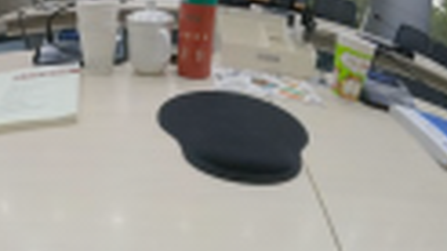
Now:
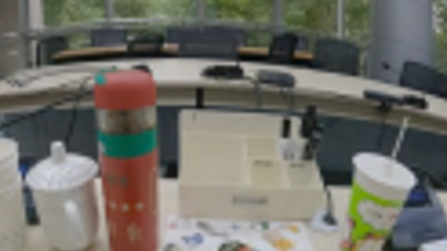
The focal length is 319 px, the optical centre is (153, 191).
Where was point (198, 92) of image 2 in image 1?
hidden
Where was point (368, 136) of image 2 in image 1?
hidden
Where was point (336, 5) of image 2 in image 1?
out of view
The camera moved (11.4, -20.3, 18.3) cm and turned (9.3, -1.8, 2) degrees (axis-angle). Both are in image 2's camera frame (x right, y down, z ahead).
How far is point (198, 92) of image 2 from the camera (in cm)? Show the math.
Same point in image 1: hidden, so can't triangulate
Estimated depth ≈ 144.2 cm
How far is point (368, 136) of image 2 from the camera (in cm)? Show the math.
Same point in image 1: hidden, so can't triangulate
Estimated depth ≈ 168.9 cm
